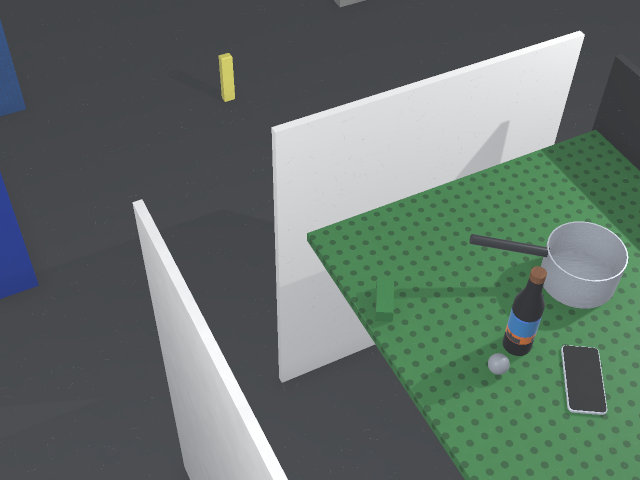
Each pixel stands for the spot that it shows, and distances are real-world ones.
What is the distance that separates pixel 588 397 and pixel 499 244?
36.0 centimetres

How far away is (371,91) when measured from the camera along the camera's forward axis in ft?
12.149

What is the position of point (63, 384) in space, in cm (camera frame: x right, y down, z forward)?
(-77.9, 43.9, 273.5)

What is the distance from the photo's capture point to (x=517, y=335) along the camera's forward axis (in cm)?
179.9

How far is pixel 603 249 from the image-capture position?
1.994 metres

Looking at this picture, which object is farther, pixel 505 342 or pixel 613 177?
pixel 613 177

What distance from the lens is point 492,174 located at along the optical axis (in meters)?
2.205

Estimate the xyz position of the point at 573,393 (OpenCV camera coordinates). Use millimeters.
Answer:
(500, 303, 1778)

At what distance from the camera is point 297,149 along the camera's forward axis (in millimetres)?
2074

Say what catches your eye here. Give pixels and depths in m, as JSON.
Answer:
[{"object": "bottle", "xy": [525, 315], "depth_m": 1.748}, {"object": "ball", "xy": [498, 363], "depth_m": 1.786}]

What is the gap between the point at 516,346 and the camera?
1824 millimetres

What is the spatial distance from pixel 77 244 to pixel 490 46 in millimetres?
1973

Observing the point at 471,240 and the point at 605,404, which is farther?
the point at 471,240

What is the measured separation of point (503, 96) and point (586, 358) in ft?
2.501

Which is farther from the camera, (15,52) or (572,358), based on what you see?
(15,52)

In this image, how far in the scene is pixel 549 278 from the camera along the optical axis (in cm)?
193.2

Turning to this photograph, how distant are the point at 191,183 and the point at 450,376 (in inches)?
69.00

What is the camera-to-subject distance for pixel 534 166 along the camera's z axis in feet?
7.306
